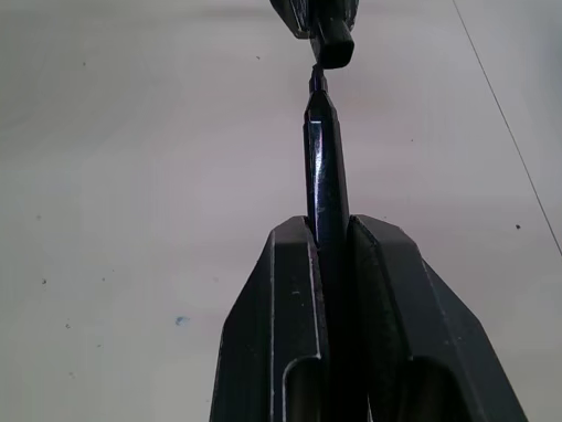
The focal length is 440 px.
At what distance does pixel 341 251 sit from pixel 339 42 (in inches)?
2.23

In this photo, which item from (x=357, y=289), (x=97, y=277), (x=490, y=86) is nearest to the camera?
(x=357, y=289)

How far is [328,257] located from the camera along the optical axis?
0.09m

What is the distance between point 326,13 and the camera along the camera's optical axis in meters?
0.12

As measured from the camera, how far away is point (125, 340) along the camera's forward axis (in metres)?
0.18

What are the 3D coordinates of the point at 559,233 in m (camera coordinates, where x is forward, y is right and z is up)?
(0.265, 0.167, -0.014)

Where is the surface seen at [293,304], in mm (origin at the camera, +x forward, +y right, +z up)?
(65, 2, -14)

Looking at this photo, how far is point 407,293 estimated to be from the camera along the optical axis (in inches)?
2.57

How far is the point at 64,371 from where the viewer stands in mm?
166

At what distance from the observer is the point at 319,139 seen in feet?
0.35

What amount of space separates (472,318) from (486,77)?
0.30 meters

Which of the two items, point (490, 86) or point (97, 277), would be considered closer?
point (97, 277)

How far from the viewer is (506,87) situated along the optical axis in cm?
31.5

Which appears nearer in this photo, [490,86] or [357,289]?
[357,289]

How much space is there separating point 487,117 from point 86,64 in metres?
0.26

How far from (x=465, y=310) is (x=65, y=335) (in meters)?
0.16

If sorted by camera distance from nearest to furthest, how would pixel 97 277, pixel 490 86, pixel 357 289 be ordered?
pixel 357 289
pixel 97 277
pixel 490 86

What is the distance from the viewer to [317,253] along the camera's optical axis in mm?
87

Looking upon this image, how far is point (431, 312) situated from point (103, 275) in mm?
160

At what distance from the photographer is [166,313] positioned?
18.5 cm

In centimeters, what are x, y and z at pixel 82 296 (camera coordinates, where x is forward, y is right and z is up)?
(18.1, -8.4, -3.6)

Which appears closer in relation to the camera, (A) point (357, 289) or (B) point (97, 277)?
(A) point (357, 289)
